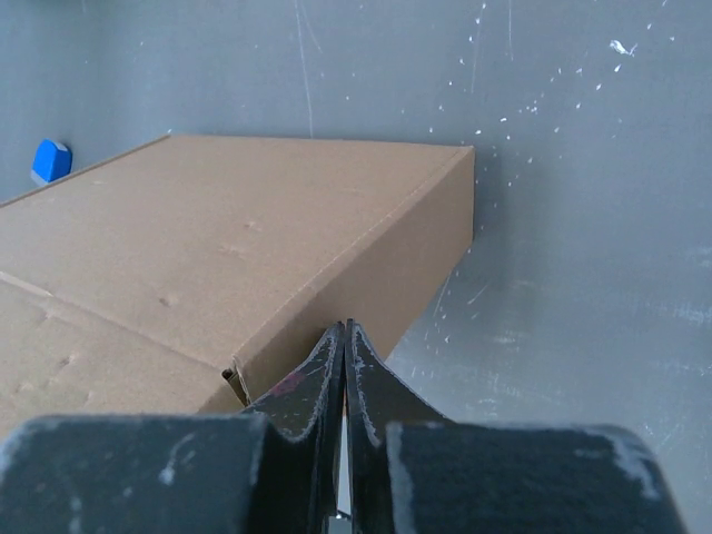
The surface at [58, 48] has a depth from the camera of 0.525 meters.
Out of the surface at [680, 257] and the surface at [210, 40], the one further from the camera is the surface at [210, 40].
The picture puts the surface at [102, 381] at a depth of 0.117 meters.
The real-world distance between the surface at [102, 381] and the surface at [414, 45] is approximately 0.268 meters.
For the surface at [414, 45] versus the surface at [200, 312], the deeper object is the surface at [414, 45].
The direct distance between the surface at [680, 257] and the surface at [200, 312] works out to 0.224 meters.
